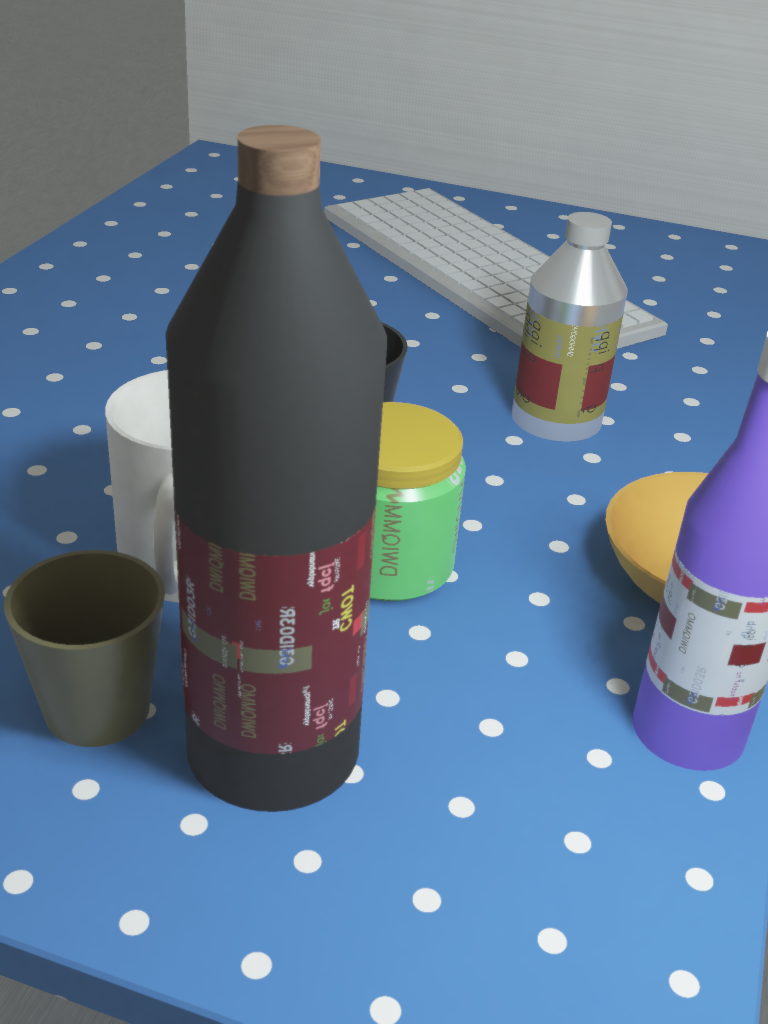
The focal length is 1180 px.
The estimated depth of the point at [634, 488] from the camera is 74.7 centimeters.
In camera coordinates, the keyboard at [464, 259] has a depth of 109.3 centimeters.
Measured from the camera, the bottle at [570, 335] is 81.7 centimeters away.
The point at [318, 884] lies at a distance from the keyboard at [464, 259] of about 69.8 centimeters.
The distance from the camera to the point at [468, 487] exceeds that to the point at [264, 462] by 35.6 centimeters.
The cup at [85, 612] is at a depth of 61.4 centimeters.
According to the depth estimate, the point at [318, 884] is 53.4 centimeters from the camera.
